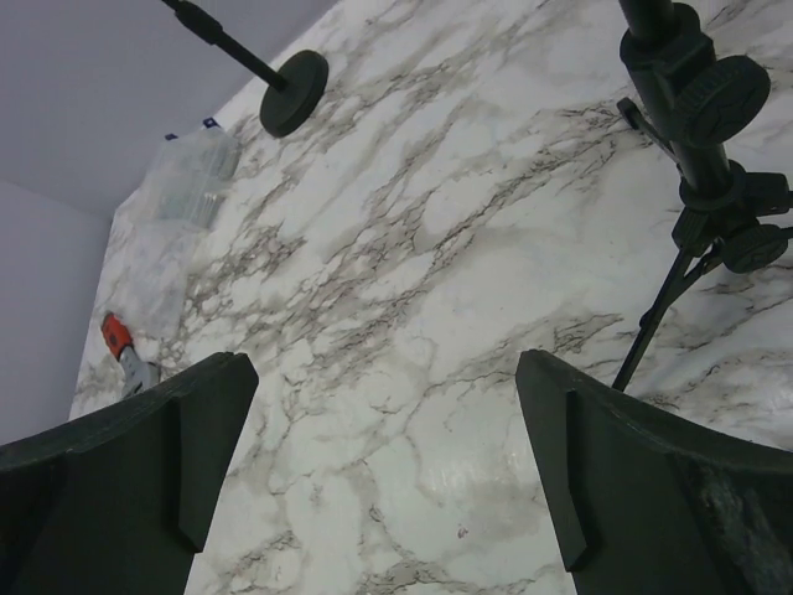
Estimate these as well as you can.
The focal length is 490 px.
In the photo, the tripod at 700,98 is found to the right of the gripper.
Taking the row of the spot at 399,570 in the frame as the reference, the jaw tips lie above it.
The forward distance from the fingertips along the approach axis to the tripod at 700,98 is 3 cm.
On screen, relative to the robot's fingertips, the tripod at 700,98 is higher.
